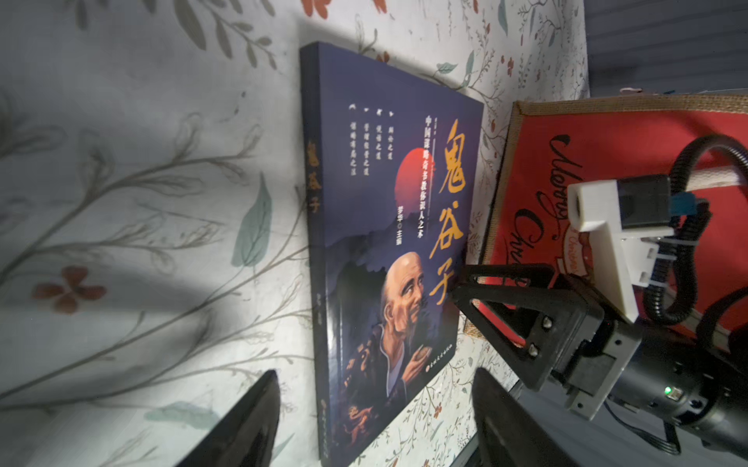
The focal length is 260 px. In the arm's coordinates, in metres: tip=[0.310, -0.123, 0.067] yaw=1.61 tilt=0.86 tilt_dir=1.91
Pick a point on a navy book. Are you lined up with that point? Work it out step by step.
Navy book: pixel (390, 129)
Spot straight below the gripper: (297, 325)
Offset right in the picture ≈ 0.056 m
Offset up in the picture ≈ 0.089 m
Picture right, in the arm's axes = (cos(yaw), sin(yaw)) = (cos(1.61), sin(1.61)) = (-0.039, 0.999)
Picture up, in the arm's axes = (-sin(yaw), cos(yaw)) = (-0.999, -0.039)
Move = offset right × picture right + offset up × picture up = 0.056 × (-0.039, 0.999) + 0.089 × (-0.999, -0.039) = (-0.091, 0.052) m
New position = tip + move = (0.310, -0.123) + (-0.091, 0.052) = (0.219, -0.071) m
Length of the move = √((-0.091)² + 0.052²) = 0.105 m
Lined up (within 0.02 m)? 0.105 ≥ 0.02, so no
